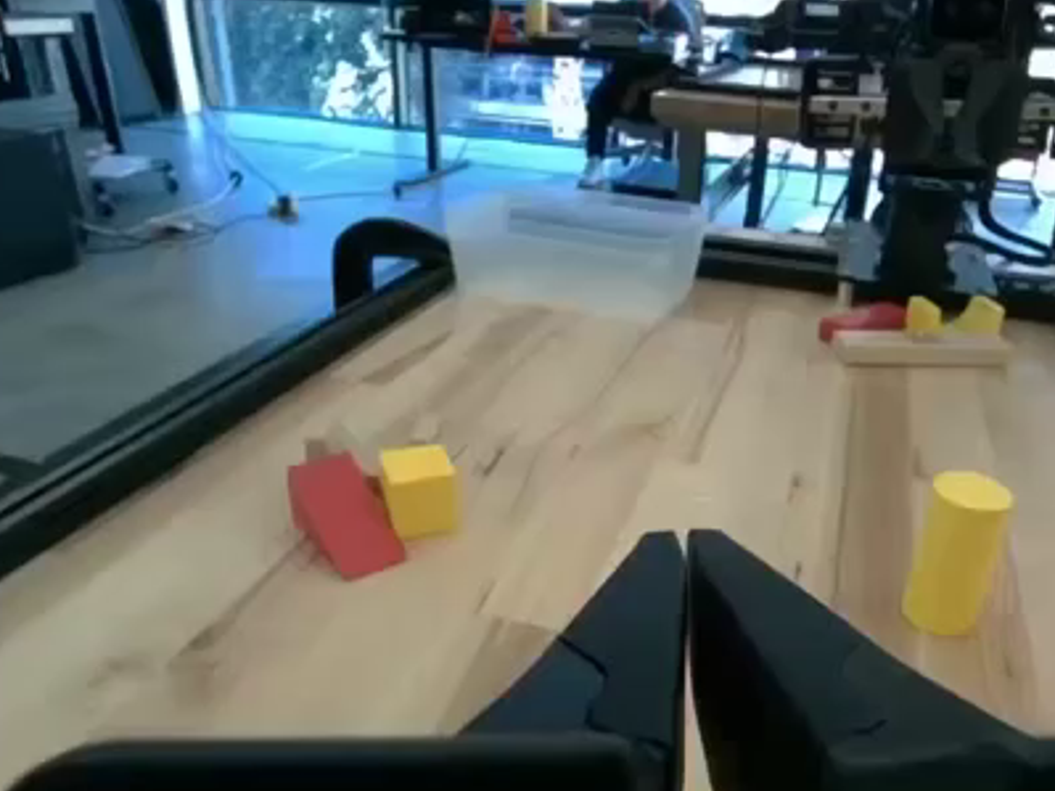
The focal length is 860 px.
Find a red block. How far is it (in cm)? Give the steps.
Pixel: (339, 514)
Edge pixels: (304, 534), (376, 500)
Size in pixels = √((376 - 304)² + (534 - 500)²) = 80 px
Physical size ≈ 3.3 cm
Distance = focal length × physical size / size in pixels = 860 × 3.3 / 80 = 35.5 cm
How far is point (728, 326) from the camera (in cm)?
64.3
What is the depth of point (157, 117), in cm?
497.1
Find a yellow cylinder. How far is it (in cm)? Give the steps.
Pixel: (955, 556)
Edge pixels: (936, 634), (978, 475)
Size in pixels = √((978 - 936)² + (634 - 475)²) = 164 px
Physical size ≈ 6.6 cm
Distance = focal length × physical size / size in pixels = 860 × 6.6 / 164 = 34.6 cm
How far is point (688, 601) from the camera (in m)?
0.09
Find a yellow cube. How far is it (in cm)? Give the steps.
Pixel: (416, 469)
Edge pixels: (413, 448), (428, 535)
Size in pixels = √((428 - 413)² + (535 - 448)²) = 88 px
Physical size ≈ 3.9 cm
Distance = focal length × physical size / size in pixels = 860 × 3.9 / 88 = 38.1 cm
